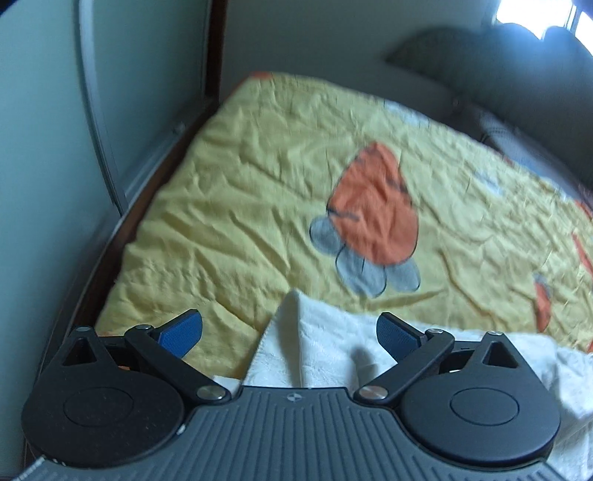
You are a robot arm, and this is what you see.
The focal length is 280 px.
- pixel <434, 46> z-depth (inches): 32.5
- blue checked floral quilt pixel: blue checked floral quilt not found
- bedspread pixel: <259, 192>
